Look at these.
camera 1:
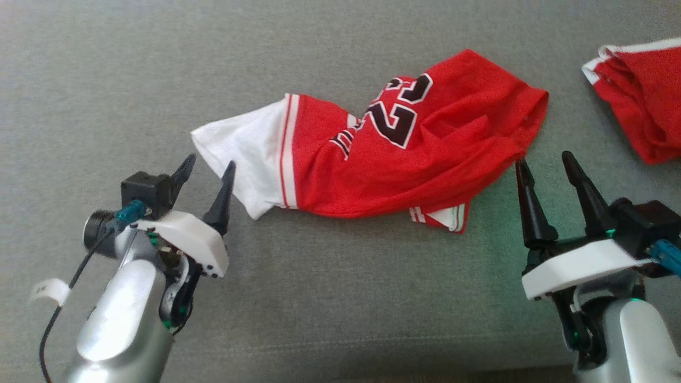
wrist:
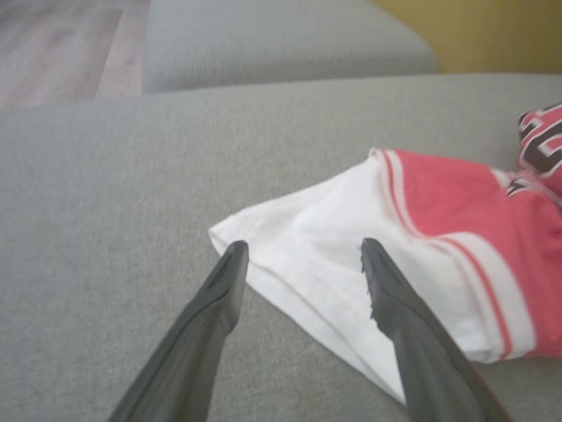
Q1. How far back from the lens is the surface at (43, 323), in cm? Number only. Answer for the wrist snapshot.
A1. 14.0

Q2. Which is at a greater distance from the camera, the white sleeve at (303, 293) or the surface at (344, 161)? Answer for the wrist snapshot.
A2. surface at (344, 161)

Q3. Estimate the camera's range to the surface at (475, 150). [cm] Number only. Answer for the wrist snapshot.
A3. 22.8

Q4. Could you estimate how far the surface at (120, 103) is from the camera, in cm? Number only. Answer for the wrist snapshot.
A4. 29.4

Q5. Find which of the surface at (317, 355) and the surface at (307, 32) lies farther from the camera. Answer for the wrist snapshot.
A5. surface at (307, 32)

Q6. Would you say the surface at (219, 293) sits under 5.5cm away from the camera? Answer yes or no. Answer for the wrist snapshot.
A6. No.

